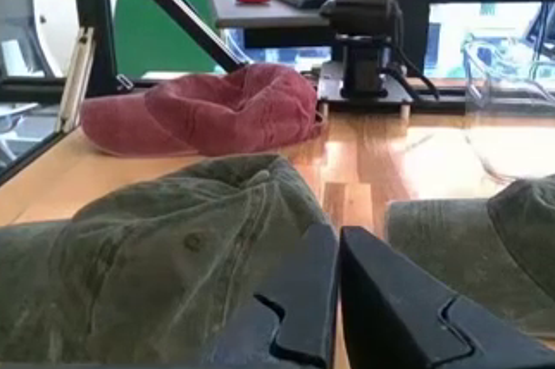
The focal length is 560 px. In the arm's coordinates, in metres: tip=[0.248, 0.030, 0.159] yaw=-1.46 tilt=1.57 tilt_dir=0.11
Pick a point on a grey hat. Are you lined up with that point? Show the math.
Grey hat: at (547, 250)
Where the gripper would land if it went straight down: below the picture
Gap right in the picture: about 0.155 m
Gap up in the picture: about 0.219 m
Picture right, in the arm's axes = (cos(yaw), sin(yaw)) = (cos(-1.46), sin(-1.46)) = (0.111, -0.994)
Picture up, in the arm's axes = (-sin(yaw), cos(yaw)) = (0.994, 0.111)
Move = gap right * picture right + gap up * picture up = 0.155 * (0.111, -0.994) + 0.219 * (0.994, 0.111) = (0.235, -0.130) m
Goal = tip + move = (0.248, 0.030) + (0.235, -0.130) = (0.483, -0.100) m
Length of the move = sqrt(0.235^2 + (-0.130)^2) = 0.269 m
Lined up (within 0.02 m)? 0.269 >= 0.02, so no
